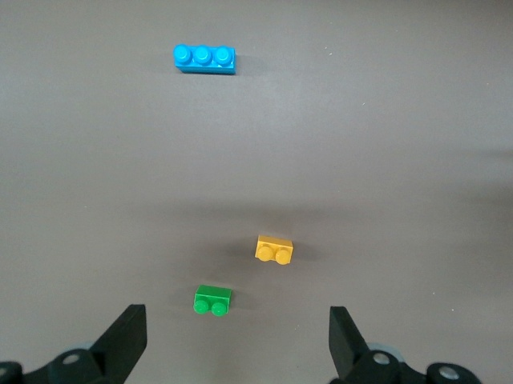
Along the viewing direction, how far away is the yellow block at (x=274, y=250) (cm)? 53.9
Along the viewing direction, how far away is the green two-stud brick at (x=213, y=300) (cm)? 55.5
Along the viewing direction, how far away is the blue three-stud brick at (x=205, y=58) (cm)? 47.8
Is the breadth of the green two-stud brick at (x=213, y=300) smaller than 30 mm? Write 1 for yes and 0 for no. 0
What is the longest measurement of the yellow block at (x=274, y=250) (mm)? 64
